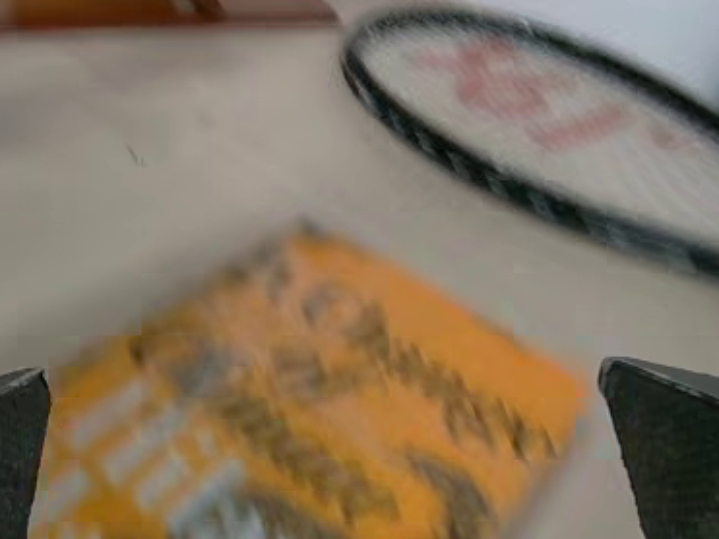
The spot at pixel (685, 495) has a depth from the camera of 0.087 metres.
Between the spot at pixel (28, 495) and the spot at pixel (460, 446), the lens is nearest to the spot at pixel (28, 495).
Measured from the camera, the spot at pixel (328, 303) is 0.291 metres away.
